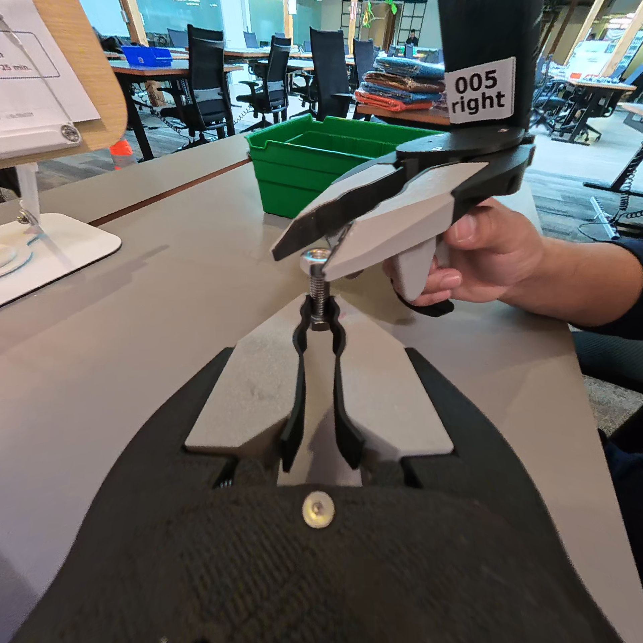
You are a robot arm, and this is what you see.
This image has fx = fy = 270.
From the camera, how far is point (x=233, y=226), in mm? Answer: 392
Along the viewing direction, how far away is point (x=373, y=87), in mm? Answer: 1470
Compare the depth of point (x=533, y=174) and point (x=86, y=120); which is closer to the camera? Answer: point (x=86, y=120)
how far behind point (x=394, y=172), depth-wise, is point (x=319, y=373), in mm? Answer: 68
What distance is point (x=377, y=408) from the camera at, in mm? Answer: 74
